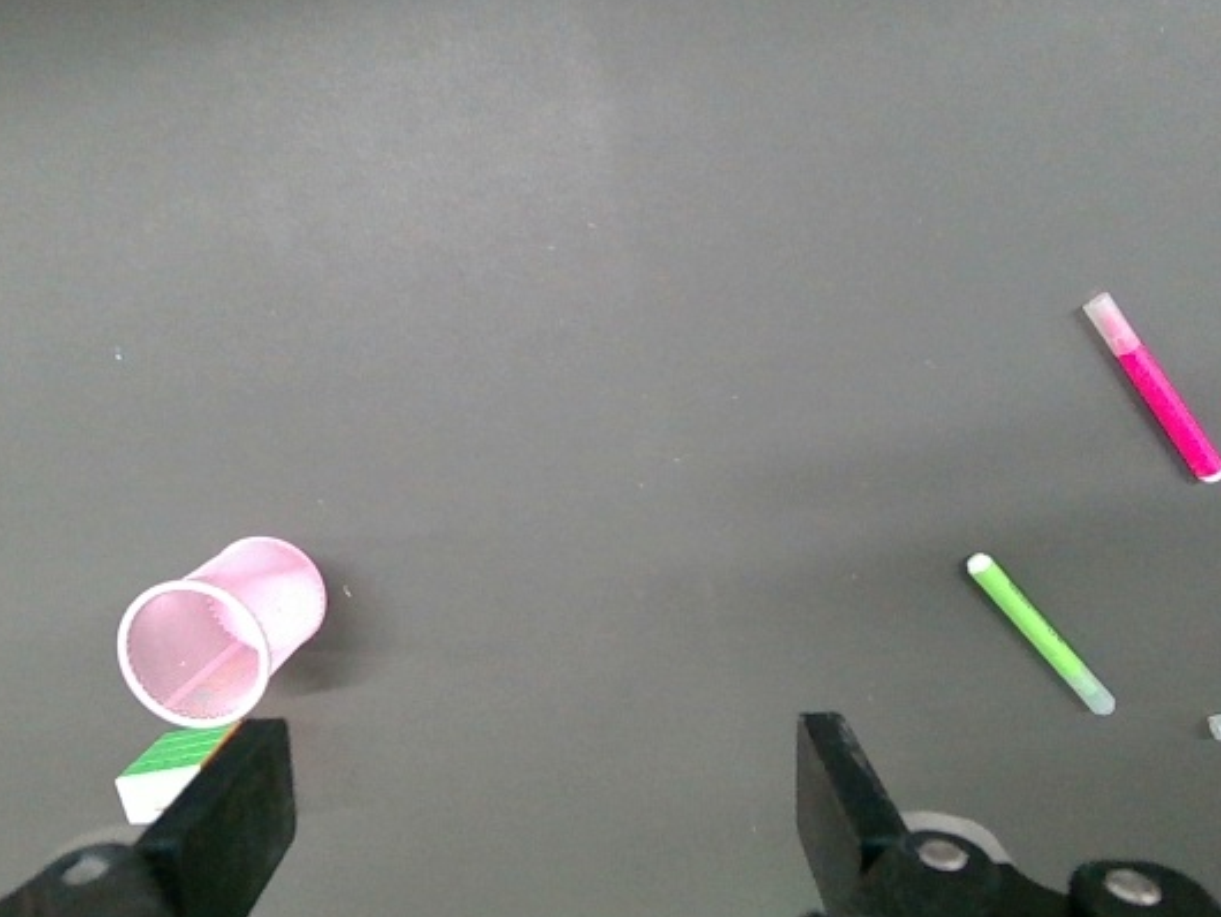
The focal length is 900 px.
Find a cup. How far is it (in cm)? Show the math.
Location: (206, 637)
Endpoints: (130, 688), (322, 584)
Apparent span = sqrt((322 - 130)^2 + (688 - 584)^2) = 218 px
Actual span: about 12.3 cm
Distance = focal length * actual span / apparent span = 900 * 12.3 / 218 = 50.8 cm
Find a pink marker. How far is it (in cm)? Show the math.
Location: (1136, 360)
Endpoints: (1095, 297), (1218, 481)
Apparent span = sqrt((1218 - 1095)^2 + (481 - 297)^2) = 221 px
Actual span: about 13.1 cm
Distance = focal length * actual span / apparent span = 900 * 13.1 / 221 = 53.3 cm
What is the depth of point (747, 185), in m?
0.516
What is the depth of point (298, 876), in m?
0.634
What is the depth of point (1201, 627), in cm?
54.4
